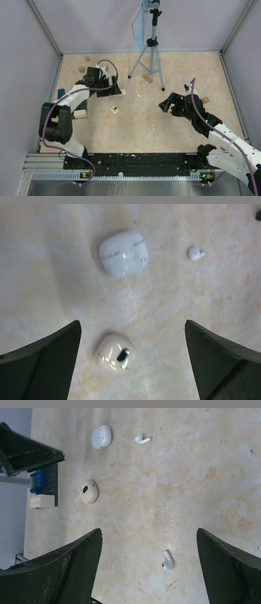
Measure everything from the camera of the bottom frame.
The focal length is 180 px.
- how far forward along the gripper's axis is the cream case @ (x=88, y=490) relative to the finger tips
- 199 millimeters forward.
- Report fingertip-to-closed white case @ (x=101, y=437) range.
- 299 millimeters.
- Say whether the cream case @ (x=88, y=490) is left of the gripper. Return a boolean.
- True
